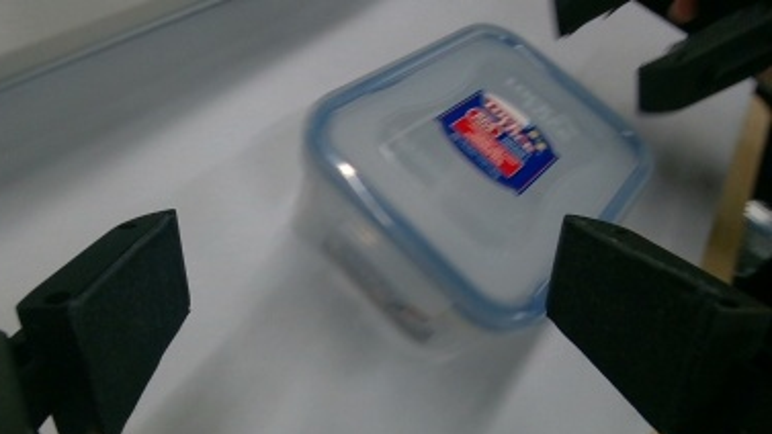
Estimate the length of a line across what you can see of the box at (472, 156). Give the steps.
Physical size ≈ 12.1 cm
Edges: (367, 289), (548, 62)
Apparent size = √((548 - 367)² + (289 - 62)²) = 290 px
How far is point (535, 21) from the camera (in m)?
0.31
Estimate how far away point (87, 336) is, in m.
0.07
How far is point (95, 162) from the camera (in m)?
0.16
